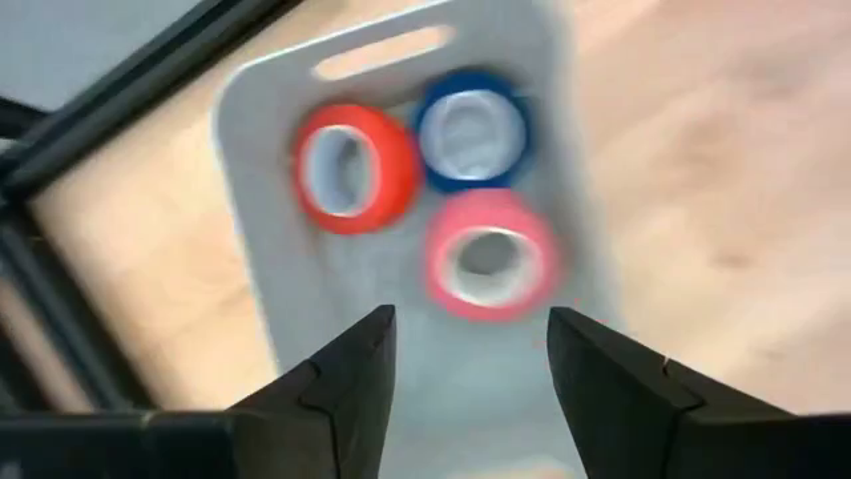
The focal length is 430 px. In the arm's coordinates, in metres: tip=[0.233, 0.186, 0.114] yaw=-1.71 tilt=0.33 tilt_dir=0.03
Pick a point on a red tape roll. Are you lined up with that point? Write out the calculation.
Red tape roll: pixel (355, 174)
Spot straight below the gripper: (463, 280)
Offset right in the image ~ -0.057 m
Offset up in the image ~ 0.054 m
Image right, in the arm's axes = (cos(yaw), sin(yaw)) = (cos(-1.71), sin(-1.71)) = (-0.139, -0.990)
Image up, in the arm's axes = (-sin(yaw), cos(yaw)) = (0.990, -0.139)
Move = offset right * image right + offset up * image up = -0.057 * (-0.139, -0.990) + 0.054 * (0.990, -0.139) = (0.061, 0.049) m
Goal = tip + move = (0.233, 0.186) + (0.061, 0.049) = (0.294, 0.235) m
Length of the move = sqrt(0.061**2 + 0.049**2) = 0.078 m
Lined up (within 0.02 m)? 0.078 >= 0.02, so no
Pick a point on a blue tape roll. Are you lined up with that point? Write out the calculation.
Blue tape roll: pixel (474, 147)
Spot straight below the gripper: (463, 280)
Offset right in the image ~ 0.005 m
Offset up in the image ~ 0.064 m
Image right, in the arm's axes = (cos(yaw), sin(yaw)) = (cos(-1.71), sin(-1.71)) = (-0.139, -0.990)
Image up, in the arm's axes = (-sin(yaw), cos(yaw)) = (0.990, -0.139)
Move = offset right * image right + offset up * image up = 0.005 * (-0.139, -0.990) + 0.064 * (0.990, -0.139) = (0.063, -0.014) m
Goal = tip + move = (0.233, 0.186) + (0.063, -0.014) = (0.296, 0.172) m
Length of the move = sqrt(0.063**2 + (-0.014)**2) = 0.065 m
Lined up (within 0.02 m)? 0.065 >= 0.02, so no
